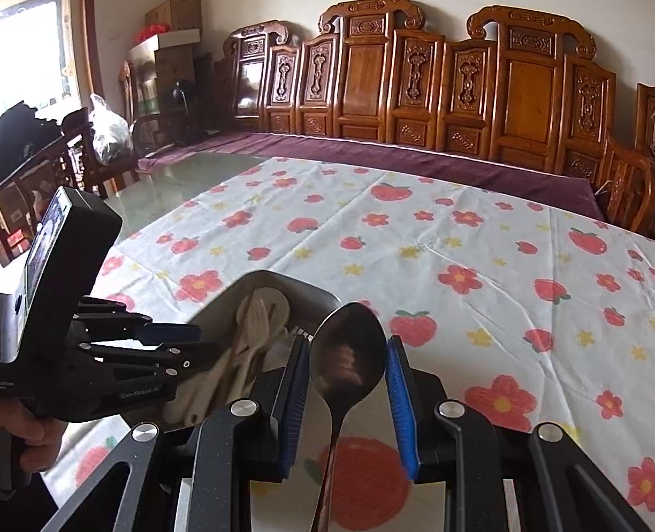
### What's the depth of pixel (x=343, y=156) in this frame in feet?
3.8ft from the camera.

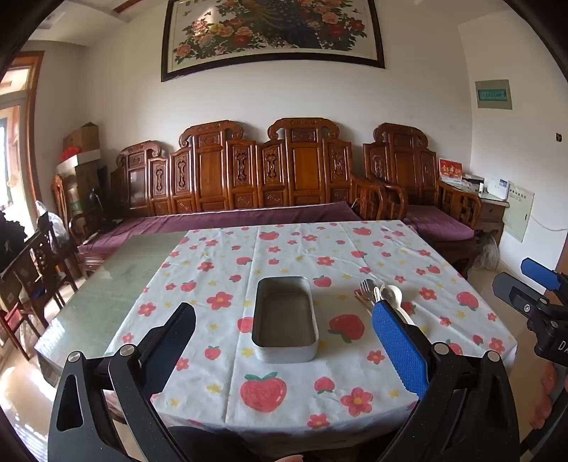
### What's the depth of pixel (x=237, y=300) in this frame in feet?
1.7ft from the camera.

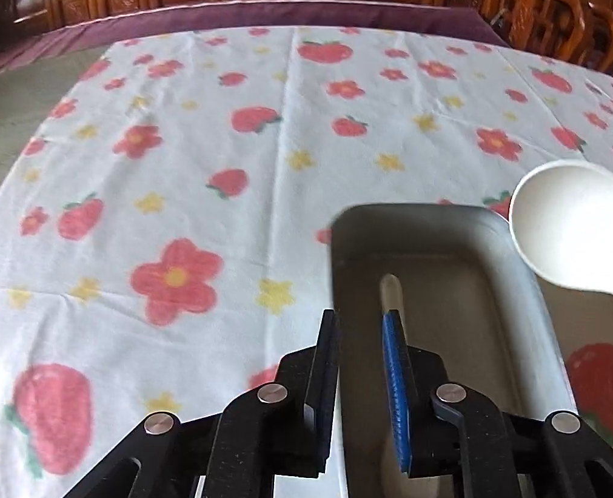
### What's the depth of pixel (x=354, y=25) in this frame in feet?
2.7ft from the camera.

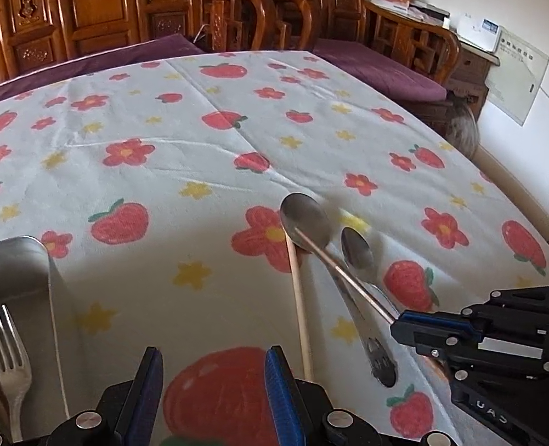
### What's the depth of pixel (x=461, y=224) in this frame in feet?
1.1ft from the camera.

